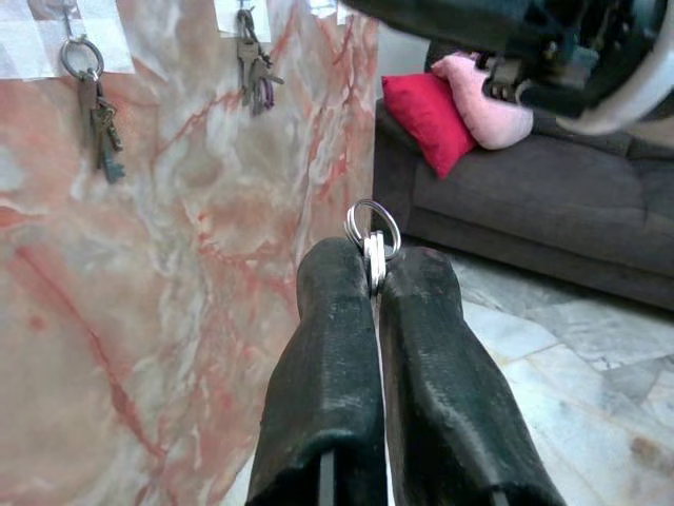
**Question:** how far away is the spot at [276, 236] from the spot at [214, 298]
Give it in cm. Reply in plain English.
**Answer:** About 15 cm, straight-line.

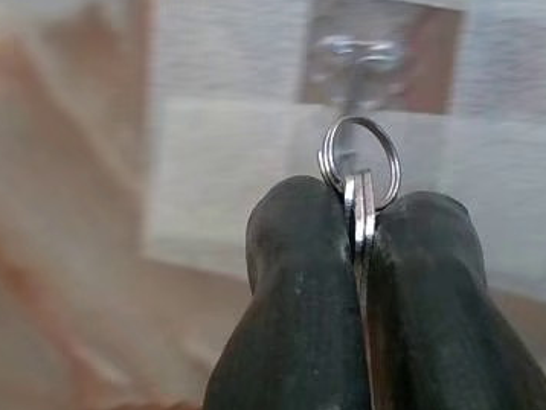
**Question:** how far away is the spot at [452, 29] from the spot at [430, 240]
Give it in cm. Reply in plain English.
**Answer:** About 5 cm, straight-line.

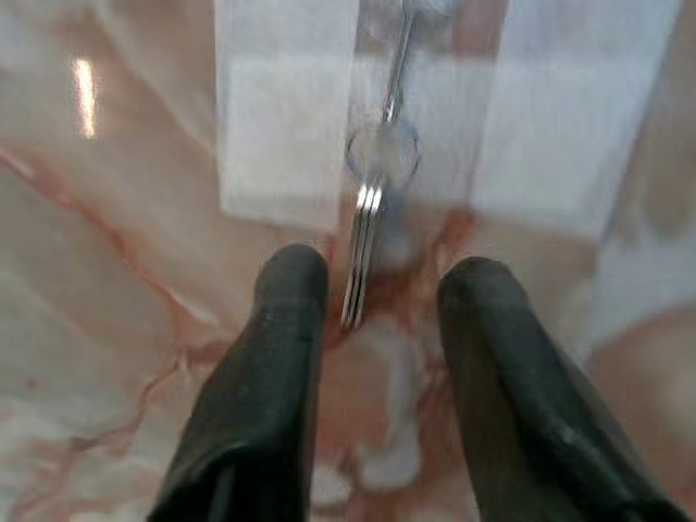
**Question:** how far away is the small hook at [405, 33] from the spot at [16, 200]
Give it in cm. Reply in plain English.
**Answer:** About 12 cm, straight-line.

